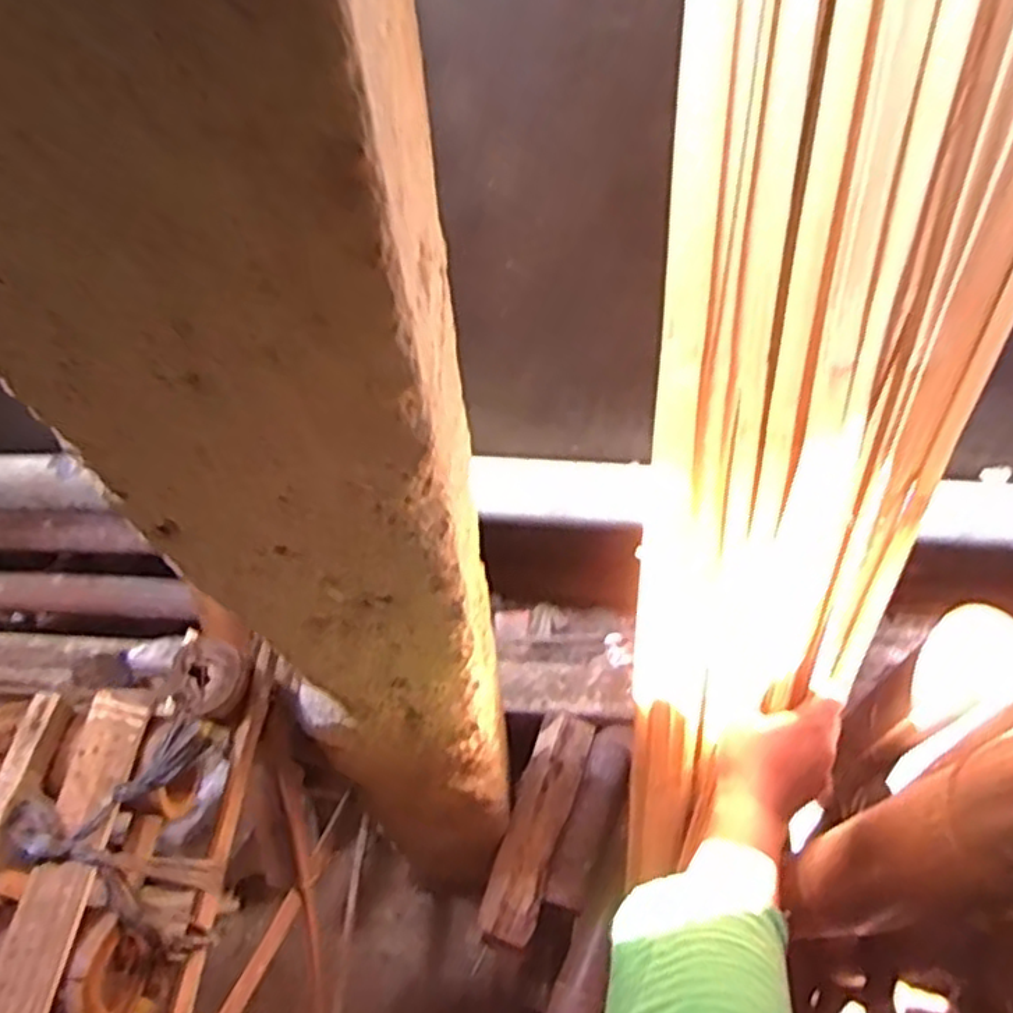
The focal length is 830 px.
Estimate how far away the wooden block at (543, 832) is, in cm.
108.0
